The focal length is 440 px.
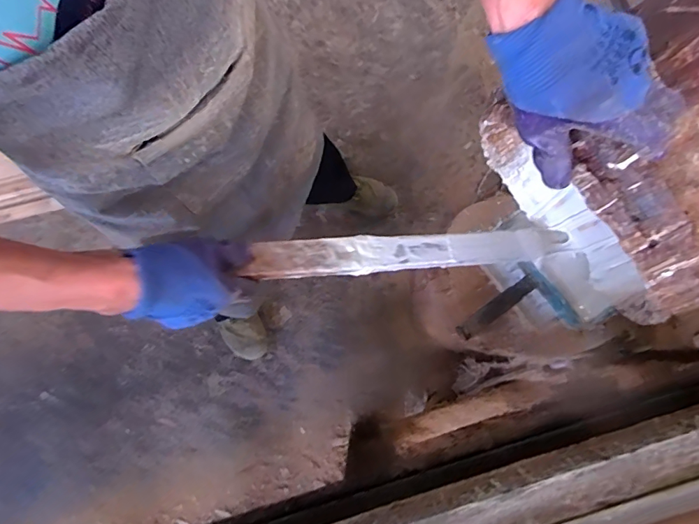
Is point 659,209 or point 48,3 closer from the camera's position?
point 48,3

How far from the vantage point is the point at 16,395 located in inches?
50.31

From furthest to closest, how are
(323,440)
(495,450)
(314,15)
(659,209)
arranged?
1. (314,15)
2. (323,440)
3. (495,450)
4. (659,209)

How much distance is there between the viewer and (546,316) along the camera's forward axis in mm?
749

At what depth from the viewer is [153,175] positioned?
50.0cm

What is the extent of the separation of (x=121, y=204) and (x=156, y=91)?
0.652 ft

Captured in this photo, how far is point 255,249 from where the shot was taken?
480mm

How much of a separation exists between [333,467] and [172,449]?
0.442 meters

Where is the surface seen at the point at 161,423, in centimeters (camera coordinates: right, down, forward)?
(-51.4, 44.0, 121.4)

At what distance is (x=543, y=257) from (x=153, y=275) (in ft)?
1.614

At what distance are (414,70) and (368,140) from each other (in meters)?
0.287

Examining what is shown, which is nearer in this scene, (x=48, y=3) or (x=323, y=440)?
(x=48, y=3)

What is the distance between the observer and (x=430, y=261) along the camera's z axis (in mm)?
546

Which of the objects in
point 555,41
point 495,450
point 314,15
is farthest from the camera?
point 314,15

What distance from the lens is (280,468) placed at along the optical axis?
46.14 inches

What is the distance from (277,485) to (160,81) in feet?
3.545

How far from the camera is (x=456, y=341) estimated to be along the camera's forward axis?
98.2cm

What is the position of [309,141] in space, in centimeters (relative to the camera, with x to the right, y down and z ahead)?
(-7.3, -22.0, 81.1)

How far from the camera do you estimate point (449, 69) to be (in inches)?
56.73

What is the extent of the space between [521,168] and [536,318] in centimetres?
29.0

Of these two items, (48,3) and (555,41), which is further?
(555,41)

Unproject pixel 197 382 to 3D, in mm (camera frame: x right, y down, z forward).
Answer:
(-422, 334, 1233)

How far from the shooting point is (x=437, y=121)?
135.7cm
